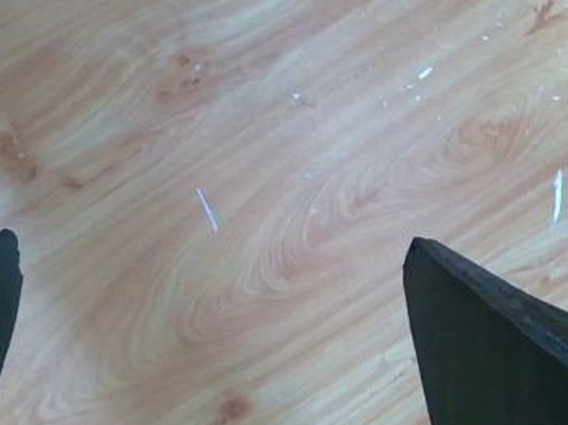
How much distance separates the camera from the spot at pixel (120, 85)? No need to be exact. Depth: 32 cm.
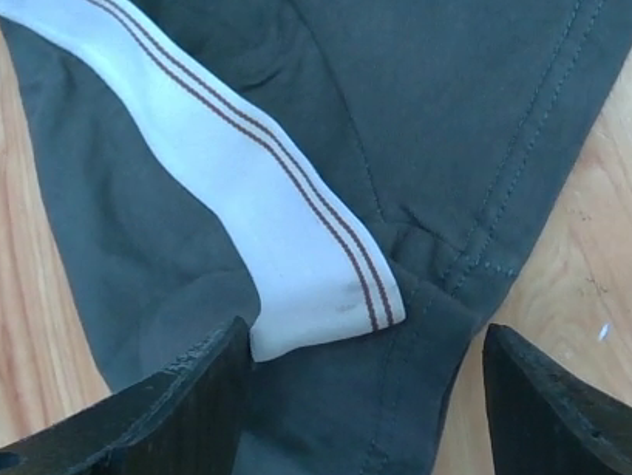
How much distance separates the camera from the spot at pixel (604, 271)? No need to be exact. Depth: 16 cm.
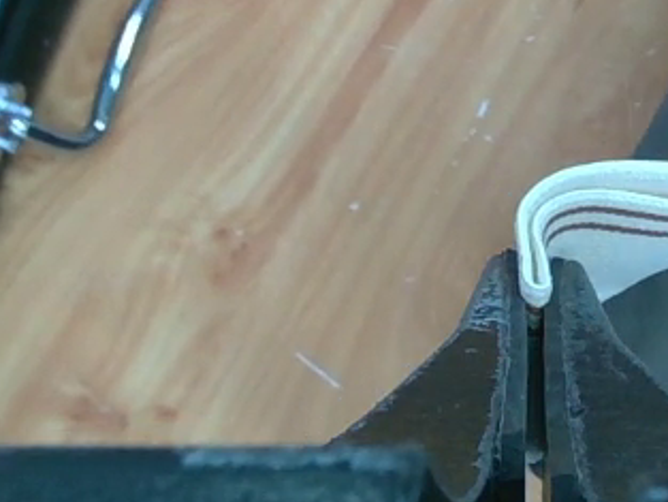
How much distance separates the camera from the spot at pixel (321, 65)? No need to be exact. Depth: 42 cm.
